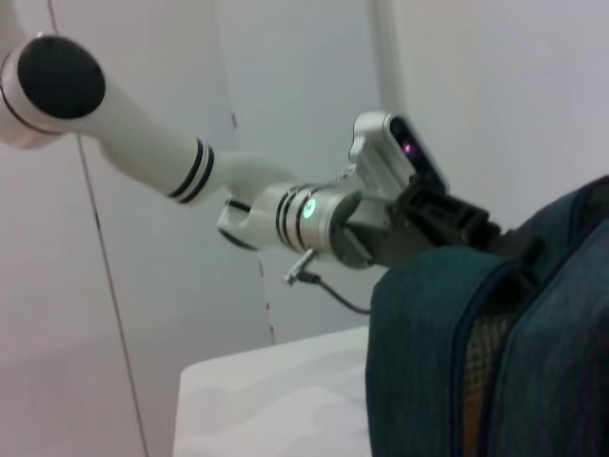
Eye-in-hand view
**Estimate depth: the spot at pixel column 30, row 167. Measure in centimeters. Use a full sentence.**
The spot at pixel column 30, row 167 is at a depth of 154.4 centimeters.

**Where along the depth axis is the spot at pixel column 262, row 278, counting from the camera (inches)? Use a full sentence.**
The camera sees the spot at pixel column 262, row 278 at a depth of 64.8 inches.

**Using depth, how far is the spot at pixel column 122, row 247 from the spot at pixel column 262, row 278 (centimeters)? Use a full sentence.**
The distance from the spot at pixel column 122, row 247 to the spot at pixel column 262, row 278 is 39.7 centimeters.

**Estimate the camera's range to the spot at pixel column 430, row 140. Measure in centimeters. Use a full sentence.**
Along the camera's viewing axis, the spot at pixel column 430, row 140 is 121.2 centimeters out.

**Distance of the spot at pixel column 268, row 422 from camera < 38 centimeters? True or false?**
False

